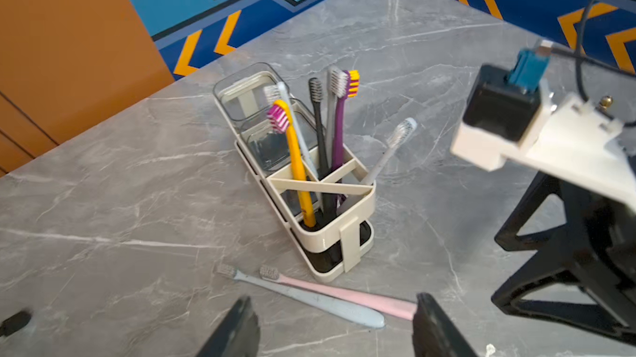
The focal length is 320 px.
**Question:** How far are the gripper fingertips from the pink toothbrush at (353, 295)?
[1] 119mm [2] 256mm [3] 553mm [4] 1193mm
**Answer:** 2

**Question:** Relative to the gripper, is the light blue toothbrush at (314, 300) on the left?
[1] Yes [2] No
**Answer:** 1

**Question:** If I'm looking through this camera, how far away is the light blue toothbrush at (314, 300)?
[1] 782mm [2] 211mm [3] 505mm [4] 326mm
**Answer:** 4

